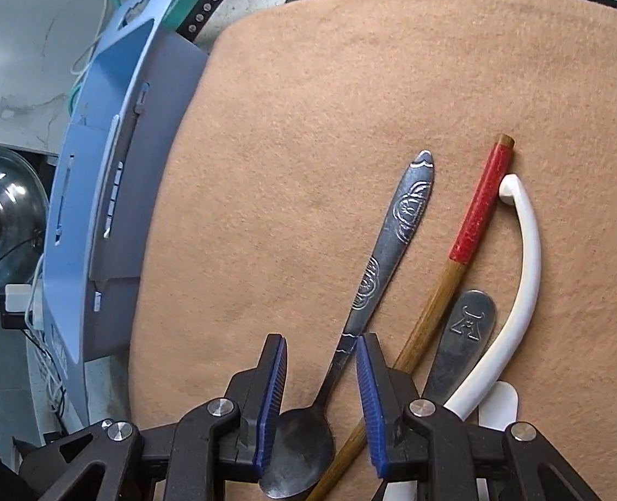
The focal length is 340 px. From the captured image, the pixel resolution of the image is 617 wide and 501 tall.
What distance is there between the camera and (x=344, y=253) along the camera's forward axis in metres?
0.133

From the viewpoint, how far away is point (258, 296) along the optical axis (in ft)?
0.512

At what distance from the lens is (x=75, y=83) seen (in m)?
0.321

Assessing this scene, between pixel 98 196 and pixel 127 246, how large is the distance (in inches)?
1.76

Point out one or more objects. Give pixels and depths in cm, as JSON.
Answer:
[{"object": "blue perforated basket", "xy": [112, 162], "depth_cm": 17.6}, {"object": "white spork", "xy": [523, 281], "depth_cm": 8.7}, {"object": "metal spoon", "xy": [384, 253], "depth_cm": 12.2}, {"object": "metal fork", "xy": [460, 341], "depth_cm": 10.4}, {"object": "tan mat", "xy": [591, 123], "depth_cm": 7.9}, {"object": "red-tipped wooden chopstick", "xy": [460, 253], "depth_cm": 10.2}]

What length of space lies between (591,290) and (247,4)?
0.331 metres

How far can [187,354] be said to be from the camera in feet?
0.606

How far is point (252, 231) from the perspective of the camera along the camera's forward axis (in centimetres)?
16.0

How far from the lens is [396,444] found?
6.9 centimetres

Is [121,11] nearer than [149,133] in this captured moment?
No

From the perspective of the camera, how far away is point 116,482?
49 millimetres

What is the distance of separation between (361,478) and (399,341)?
0.066m

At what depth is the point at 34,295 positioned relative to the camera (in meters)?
0.430

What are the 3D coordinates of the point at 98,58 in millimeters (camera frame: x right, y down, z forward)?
(-219, -199, 255)

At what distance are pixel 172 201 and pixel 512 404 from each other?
207mm

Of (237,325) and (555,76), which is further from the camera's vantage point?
(237,325)

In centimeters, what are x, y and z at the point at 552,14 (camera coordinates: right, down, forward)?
(9.6, -9.6, 8.2)

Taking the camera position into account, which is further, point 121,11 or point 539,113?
point 121,11
